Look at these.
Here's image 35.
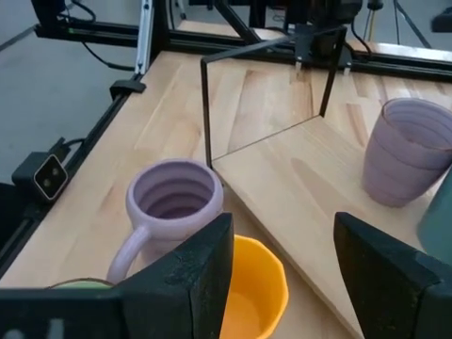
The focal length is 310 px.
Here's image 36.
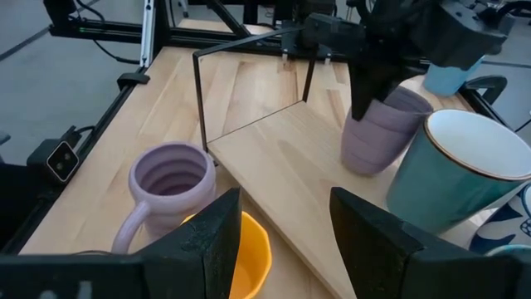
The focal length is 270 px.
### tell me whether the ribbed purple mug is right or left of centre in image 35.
Right

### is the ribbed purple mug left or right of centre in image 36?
Right

